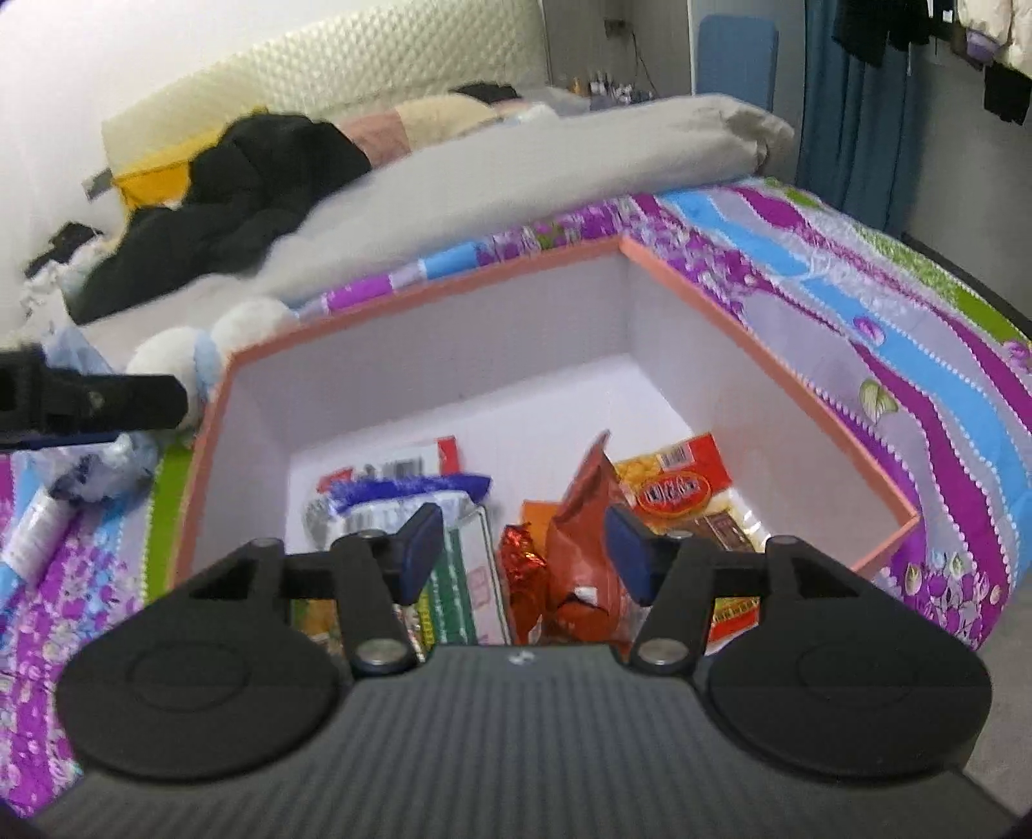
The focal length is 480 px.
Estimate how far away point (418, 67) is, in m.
1.458
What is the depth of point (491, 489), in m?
0.347
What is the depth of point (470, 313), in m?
0.374
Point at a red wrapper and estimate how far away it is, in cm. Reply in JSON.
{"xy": [524, 569], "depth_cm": 23.2}
